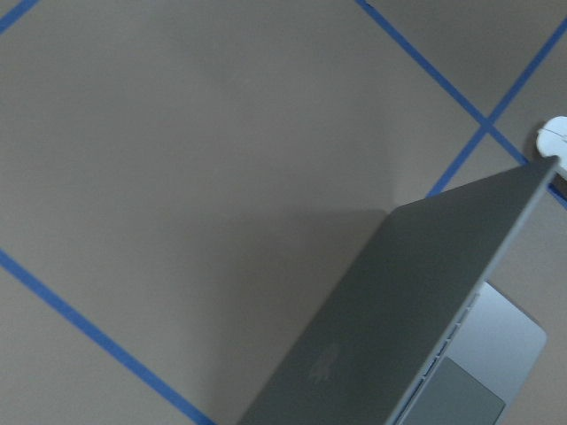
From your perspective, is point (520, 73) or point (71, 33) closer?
point (71, 33)

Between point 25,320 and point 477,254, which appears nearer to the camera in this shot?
point 477,254

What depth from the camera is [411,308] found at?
234 mm

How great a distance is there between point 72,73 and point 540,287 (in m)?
0.505

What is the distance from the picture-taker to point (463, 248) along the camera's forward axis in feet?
0.758

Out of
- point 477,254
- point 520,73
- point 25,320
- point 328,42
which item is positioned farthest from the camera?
point 520,73

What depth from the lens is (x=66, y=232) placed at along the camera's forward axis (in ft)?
1.145

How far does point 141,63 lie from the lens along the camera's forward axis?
37.2cm

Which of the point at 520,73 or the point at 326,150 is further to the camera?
the point at 520,73

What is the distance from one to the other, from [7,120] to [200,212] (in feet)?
0.586

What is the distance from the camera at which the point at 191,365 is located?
1.173 ft

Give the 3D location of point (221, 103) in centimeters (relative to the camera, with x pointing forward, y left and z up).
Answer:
(38.2, 5.8, 10.3)

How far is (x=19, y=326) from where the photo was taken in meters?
0.338

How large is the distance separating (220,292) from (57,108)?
0.214m

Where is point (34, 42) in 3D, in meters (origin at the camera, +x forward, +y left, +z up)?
(0.356, 0.217, 0.150)

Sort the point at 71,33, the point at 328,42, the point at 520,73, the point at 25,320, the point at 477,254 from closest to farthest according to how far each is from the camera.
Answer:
the point at 477,254 → the point at 25,320 → the point at 71,33 → the point at 328,42 → the point at 520,73

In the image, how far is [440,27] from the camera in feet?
1.426

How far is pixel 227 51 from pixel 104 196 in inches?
6.86

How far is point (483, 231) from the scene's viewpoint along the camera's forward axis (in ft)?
0.734

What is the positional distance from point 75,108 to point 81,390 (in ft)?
0.791

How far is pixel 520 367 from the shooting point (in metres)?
0.413

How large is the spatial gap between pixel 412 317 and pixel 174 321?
0.215 meters

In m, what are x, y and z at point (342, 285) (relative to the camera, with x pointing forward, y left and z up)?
(0.379, -0.054, -0.066)
